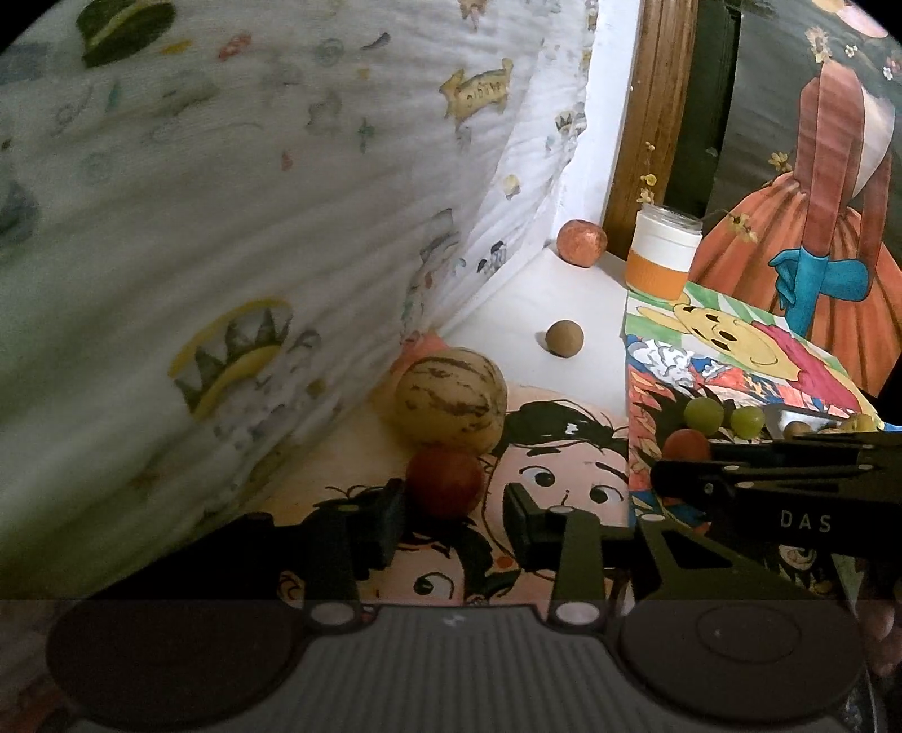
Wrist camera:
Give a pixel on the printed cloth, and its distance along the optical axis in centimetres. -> x=226, y=226, 6.9 centimetres
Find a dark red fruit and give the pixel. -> x=446, y=481
